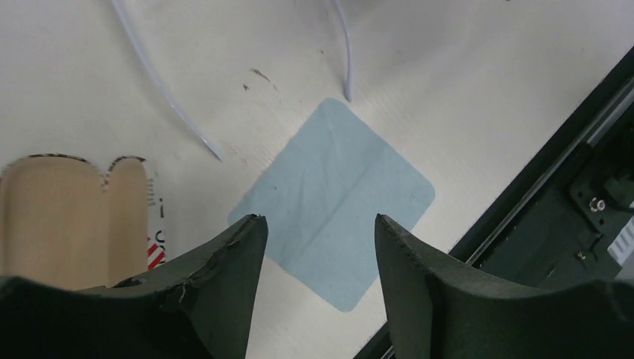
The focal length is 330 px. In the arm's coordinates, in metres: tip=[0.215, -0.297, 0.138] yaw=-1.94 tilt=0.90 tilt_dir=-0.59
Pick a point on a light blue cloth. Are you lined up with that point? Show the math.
Light blue cloth: pixel (337, 179)
Going straight down, the gripper lands at: (283, 210)
Offset right in the picture: about 0.046 m
Offset up in the picture: about 0.026 m
Picture right, in the arm's axes = (cos(yaw), sin(yaw)) = (cos(-1.94), sin(-1.94)) = (-0.361, -0.933)
Picture up, in the arm's axes = (-sin(yaw), cos(yaw)) = (0.933, -0.361)
Move = offset right * picture right + offset up * picture up = 0.046 * (-0.361, -0.933) + 0.026 * (0.933, -0.361) = (0.008, -0.052) m
Target = tip + move = (0.215, -0.297) + (0.008, -0.052) = (0.223, -0.349) m
Distance to move = sqrt(0.008^2 + (-0.052)^2) = 0.053 m
Lined up (within 0.02 m)? 0.053 >= 0.02, so no
